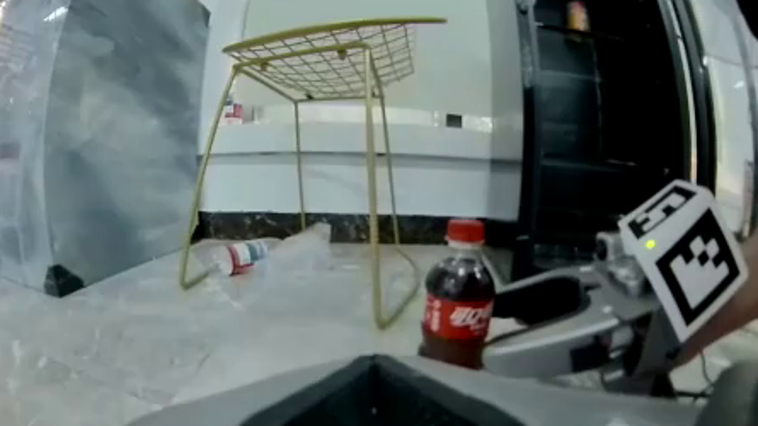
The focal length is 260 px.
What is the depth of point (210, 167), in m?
0.767
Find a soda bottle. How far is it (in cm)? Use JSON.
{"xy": [460, 287], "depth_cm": 18.9}
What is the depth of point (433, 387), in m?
0.070
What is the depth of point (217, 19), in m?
0.764
